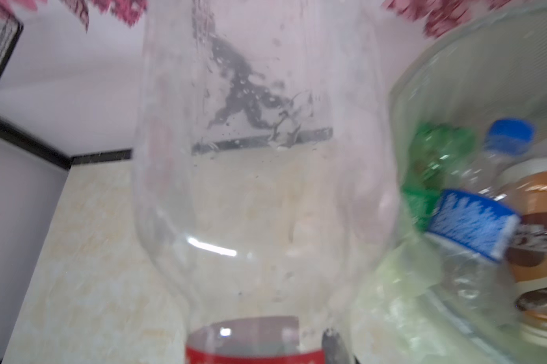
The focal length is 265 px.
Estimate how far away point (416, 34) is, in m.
0.397
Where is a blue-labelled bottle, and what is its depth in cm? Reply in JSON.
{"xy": [472, 221], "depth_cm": 21.0}
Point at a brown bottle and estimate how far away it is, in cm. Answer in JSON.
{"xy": [546, 234], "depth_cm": 22.5}
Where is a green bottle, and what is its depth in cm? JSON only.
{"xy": [432, 160], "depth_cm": 26.3}
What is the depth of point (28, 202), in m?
0.682
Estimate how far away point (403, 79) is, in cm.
21.6
